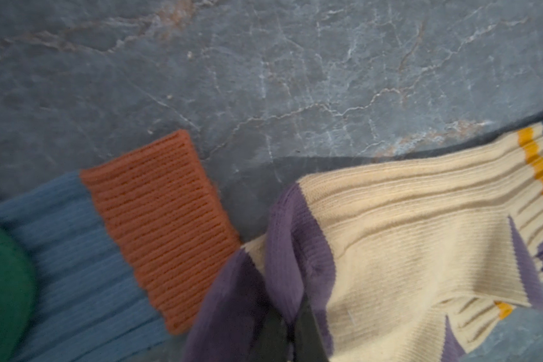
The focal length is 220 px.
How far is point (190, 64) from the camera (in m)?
0.092
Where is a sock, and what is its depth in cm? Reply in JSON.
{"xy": [125, 235], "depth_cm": 8.7}
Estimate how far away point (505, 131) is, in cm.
14.1
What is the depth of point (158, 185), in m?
0.087
